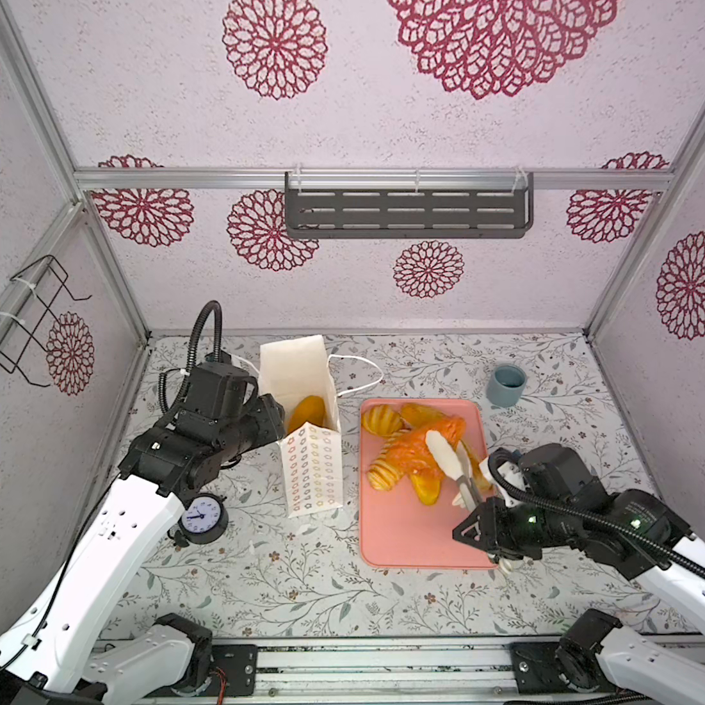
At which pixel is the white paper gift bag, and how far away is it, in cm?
(311, 457), 80.1 cm
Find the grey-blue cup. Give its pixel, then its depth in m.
(506, 386), 1.049 m
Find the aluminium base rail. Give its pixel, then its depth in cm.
(538, 668), 75.1 cm
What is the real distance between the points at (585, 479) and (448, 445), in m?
0.248
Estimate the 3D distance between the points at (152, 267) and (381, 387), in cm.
61.2
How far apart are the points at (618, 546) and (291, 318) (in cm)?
94.3
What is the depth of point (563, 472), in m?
0.537
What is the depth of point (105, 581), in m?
0.422
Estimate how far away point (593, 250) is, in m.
1.110
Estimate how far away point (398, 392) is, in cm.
112.2
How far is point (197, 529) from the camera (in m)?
0.877
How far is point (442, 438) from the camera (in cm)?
77.6
